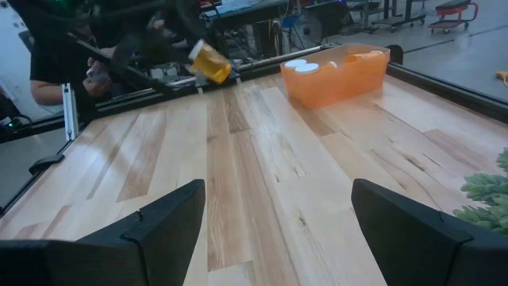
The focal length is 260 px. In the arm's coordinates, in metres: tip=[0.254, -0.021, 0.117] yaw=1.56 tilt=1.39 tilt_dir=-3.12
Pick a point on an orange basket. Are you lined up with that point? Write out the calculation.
Orange basket: pixel (332, 84)
Going straight down, the gripper lands: below the picture
Error right in the picture ≈ 0.120 m
Error up in the picture ≈ 0.385 m
Picture right, in the arm's axes = (cos(yaw), sin(yaw)) = (cos(1.56), sin(1.56)) = (0.011, 1.000)
Picture up, in the arm's axes = (-sin(yaw), cos(yaw)) = (-1.000, 0.011)
Move = error right × picture right + error up × picture up = 0.120 × (0.011, 1.000) + 0.385 × (-1.000, 0.011) = (-0.384, 0.124) m
New position = tip + move = (0.254, -0.021) + (-0.384, 0.124) = (-0.130, 0.103) m
Distance to move = √((-0.384)² + 0.124²) = 0.404 m
Lined up (within 0.02 m)? 0.404 ≥ 0.02, so no
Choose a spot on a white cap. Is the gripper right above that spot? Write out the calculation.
White cap: pixel (307, 68)
Going straight down, the gripper lands: below the picture
Error right in the picture ≈ 0.080 m
Error up in the picture ≈ 0.408 m
Picture right, in the arm's axes = (cos(yaw), sin(yaw)) = (cos(1.56), sin(1.56)) = (0.011, 1.000)
Picture up, in the arm's axes = (-sin(yaw), cos(yaw)) = (-1.000, 0.011)
Move = error right × picture right + error up × picture up = 0.080 × (0.011, 1.000) + 0.408 × (-1.000, 0.011) = (-0.407, 0.084) m
New position = tip + move = (0.254, -0.021) + (-0.407, 0.084) = (-0.153, 0.063) m
Distance to move = √((-0.407)² + 0.084²) = 0.416 m
Lined up (within 0.02 m)? 0.416 ≥ 0.02, so no
